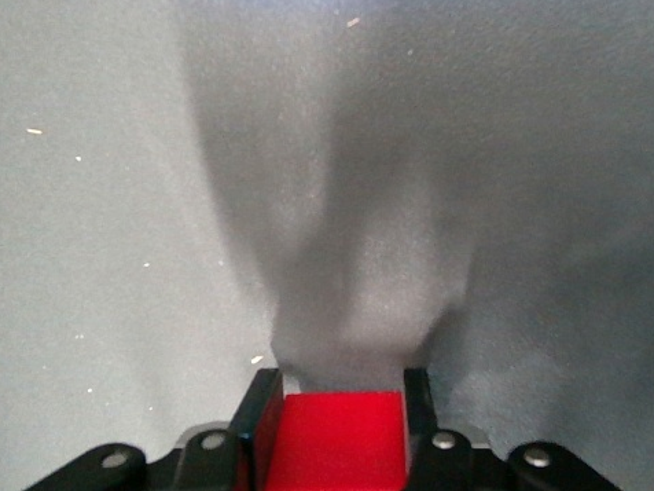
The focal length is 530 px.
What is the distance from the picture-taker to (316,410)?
0.489 feet

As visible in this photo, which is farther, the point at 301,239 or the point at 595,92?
the point at 301,239

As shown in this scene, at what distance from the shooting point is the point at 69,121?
136mm

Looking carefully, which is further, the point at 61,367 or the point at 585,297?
the point at 61,367

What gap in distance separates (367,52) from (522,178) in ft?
0.145

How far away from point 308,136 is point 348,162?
1.1 centimetres

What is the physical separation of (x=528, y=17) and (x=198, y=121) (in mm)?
77

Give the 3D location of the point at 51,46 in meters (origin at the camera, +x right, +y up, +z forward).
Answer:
(-0.065, 0.047, 0.127)

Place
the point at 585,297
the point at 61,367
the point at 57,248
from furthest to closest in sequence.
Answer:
1. the point at 61,367
2. the point at 57,248
3. the point at 585,297

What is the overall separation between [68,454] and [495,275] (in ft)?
0.587

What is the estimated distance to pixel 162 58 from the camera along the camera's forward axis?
12.2 cm

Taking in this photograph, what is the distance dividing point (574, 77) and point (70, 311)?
0.516 feet

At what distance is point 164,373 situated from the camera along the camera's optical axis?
17.7cm

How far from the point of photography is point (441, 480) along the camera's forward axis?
99mm

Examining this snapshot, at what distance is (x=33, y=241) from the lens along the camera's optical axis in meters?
0.160

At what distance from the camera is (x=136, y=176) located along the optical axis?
0.141 meters

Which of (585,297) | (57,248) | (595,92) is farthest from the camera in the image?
(57,248)

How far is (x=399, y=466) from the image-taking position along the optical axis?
13.2 centimetres

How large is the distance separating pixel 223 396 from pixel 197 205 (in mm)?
70

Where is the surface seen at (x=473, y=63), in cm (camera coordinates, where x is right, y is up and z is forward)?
(3.0, 3.8, 10.7)

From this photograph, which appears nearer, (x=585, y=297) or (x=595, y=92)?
(x=595, y=92)

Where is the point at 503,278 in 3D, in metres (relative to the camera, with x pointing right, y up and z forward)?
(0.044, -0.008, 0.131)

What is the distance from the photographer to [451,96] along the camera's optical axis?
0.111 metres
